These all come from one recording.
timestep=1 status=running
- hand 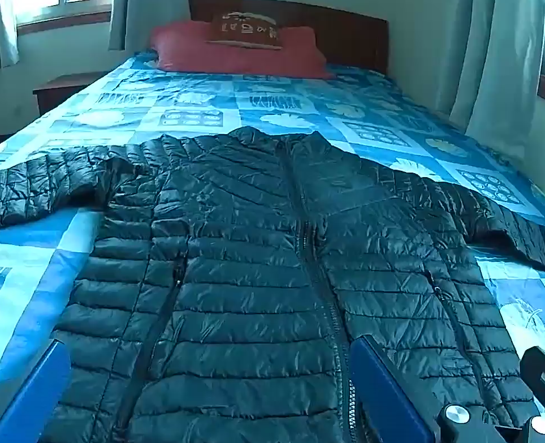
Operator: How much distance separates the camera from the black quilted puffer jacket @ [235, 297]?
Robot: about 32.8 cm
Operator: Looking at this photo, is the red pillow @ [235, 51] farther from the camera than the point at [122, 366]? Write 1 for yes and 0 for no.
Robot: 1
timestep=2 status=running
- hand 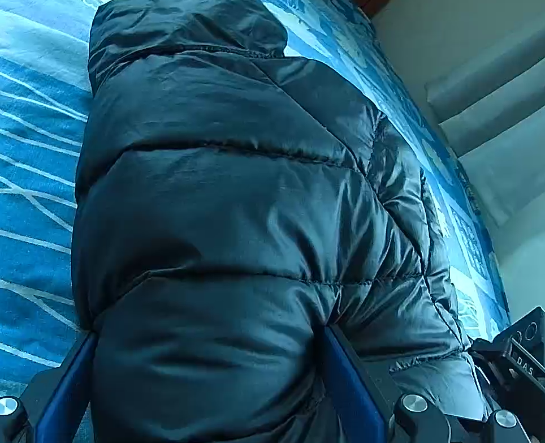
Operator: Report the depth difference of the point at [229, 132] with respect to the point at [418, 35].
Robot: about -113.1 cm
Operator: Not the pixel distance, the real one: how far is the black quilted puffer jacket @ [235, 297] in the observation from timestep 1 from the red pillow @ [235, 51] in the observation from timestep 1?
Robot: about 140.2 cm
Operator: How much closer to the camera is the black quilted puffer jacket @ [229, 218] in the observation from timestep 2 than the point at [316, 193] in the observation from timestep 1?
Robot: 45.2 cm
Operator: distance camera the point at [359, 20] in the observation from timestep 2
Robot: about 129.5 cm
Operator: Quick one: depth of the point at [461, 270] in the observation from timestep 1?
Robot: about 42.9 cm
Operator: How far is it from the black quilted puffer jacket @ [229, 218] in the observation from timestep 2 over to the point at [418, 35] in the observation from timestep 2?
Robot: about 154.1 cm
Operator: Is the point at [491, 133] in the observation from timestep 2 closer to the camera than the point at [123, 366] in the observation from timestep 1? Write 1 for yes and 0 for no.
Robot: 0
